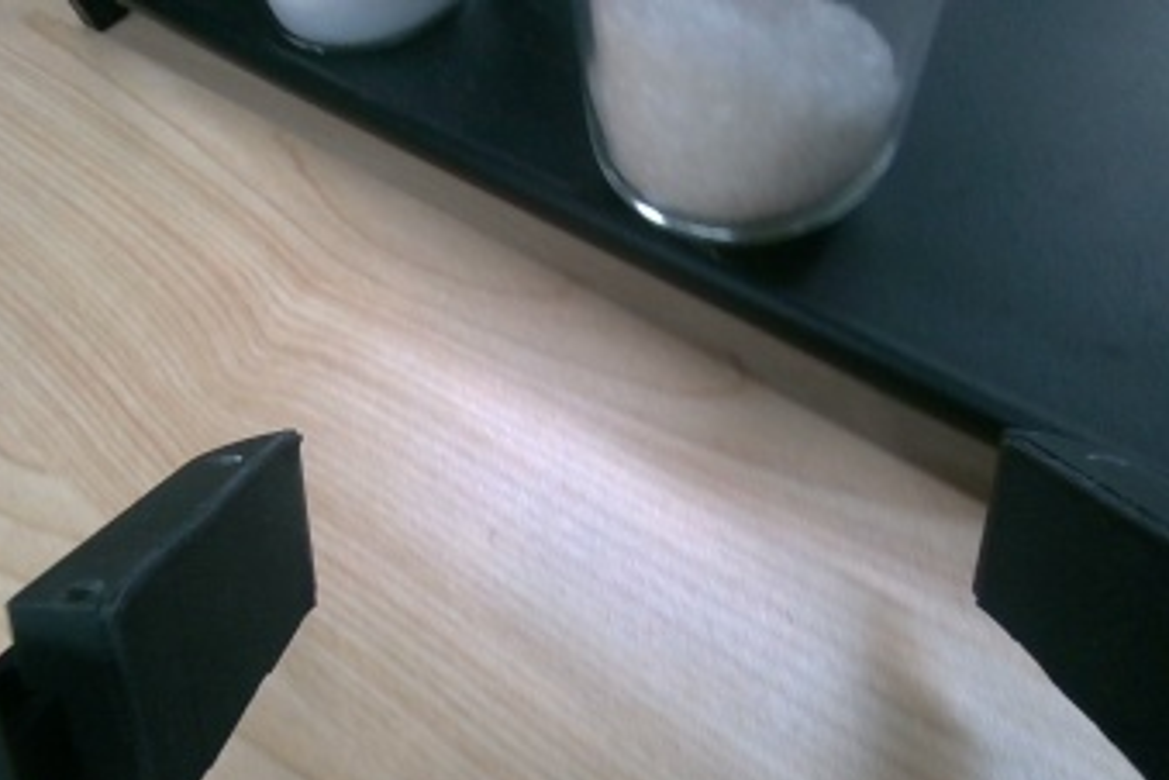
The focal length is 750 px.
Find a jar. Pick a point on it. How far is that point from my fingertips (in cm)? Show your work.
Where the fingertips would meet: at (640, 457), depth ~ 11.2 cm
Jar: at (746, 91), depth ~ 11.4 cm
Forward = object depth - fingertip depth = 11.4 - 11.2 = 0.2 cm
Right of the fingertips ~ 1.6 cm
Down from the fingertips ~ -5.6 cm
Distance = sqrt(forward**2 + right**2 + down**2) = sqrt(0.2**2 + 1.6**2 + (-5.6)**2) = 5.8 cm
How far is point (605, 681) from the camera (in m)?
0.121
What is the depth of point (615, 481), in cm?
13.8
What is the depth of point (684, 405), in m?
0.145
